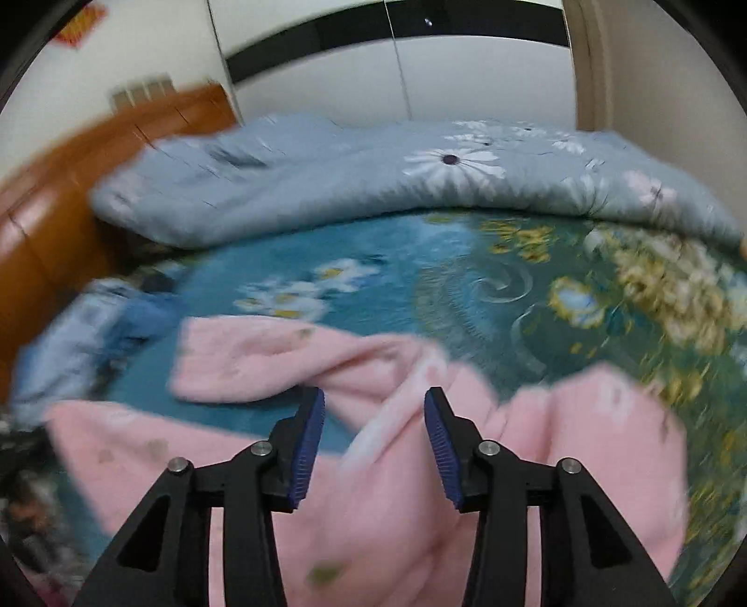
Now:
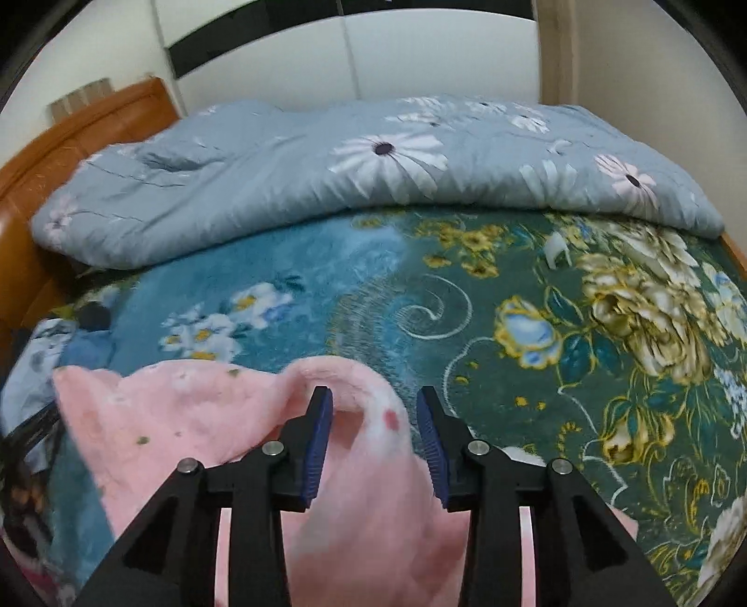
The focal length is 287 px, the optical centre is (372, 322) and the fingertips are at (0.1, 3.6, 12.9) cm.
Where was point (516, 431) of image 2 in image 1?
[572, 369]
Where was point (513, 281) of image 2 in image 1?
[561, 266]
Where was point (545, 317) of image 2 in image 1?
[588, 292]
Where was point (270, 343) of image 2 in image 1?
[359, 302]
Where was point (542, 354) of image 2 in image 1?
[588, 318]
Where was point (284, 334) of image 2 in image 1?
[372, 295]
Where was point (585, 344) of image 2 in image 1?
[621, 313]
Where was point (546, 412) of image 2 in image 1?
[595, 357]
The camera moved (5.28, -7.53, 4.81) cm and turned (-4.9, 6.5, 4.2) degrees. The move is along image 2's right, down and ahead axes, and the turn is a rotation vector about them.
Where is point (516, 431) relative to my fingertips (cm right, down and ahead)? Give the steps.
In image 1: (572, 369)
Lens distortion: too large to triangulate
Depth by eye ≈ 19.8 cm
Right of the camera ≈ 11.5 cm
Down from the camera ≈ 8.8 cm
Offset = (right, down, depth) − fingertips = (11.5, 8.8, 19.8) − (0.1, 3.6, 12.9) = (11.4, 5.2, 6.9) cm
If I closed now, would that point be between the fingertips? no
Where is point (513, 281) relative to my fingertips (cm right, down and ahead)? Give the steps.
In image 1: (561, 266)
Lens distortion: too large to triangulate
Depth by eye ≈ 29.4 cm
Right of the camera ≈ 15.9 cm
Down from the camera ≈ -4.6 cm
Offset = (right, down, depth) − fingertips = (15.9, -4.6, 29.4) − (0.1, 3.6, 12.9) = (15.8, -8.2, 16.5) cm
If I closed now, would that point be between the fingertips? no
